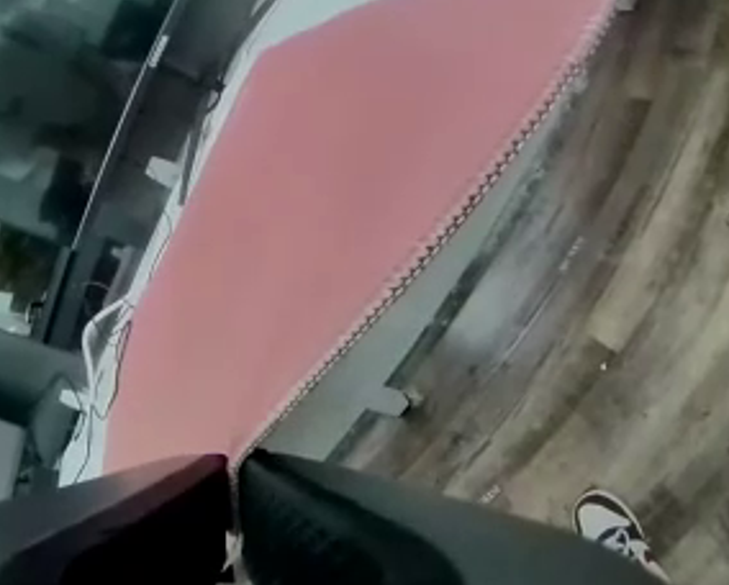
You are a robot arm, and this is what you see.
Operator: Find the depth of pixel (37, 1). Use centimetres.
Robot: ~28.5cm
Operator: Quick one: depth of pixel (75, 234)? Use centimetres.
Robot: ~44.2cm
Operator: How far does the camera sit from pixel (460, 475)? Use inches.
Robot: ~34.3in
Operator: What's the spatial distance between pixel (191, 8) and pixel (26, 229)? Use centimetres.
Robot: ~41.2cm
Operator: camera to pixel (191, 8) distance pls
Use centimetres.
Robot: ~45.1cm
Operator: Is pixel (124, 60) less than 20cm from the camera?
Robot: no
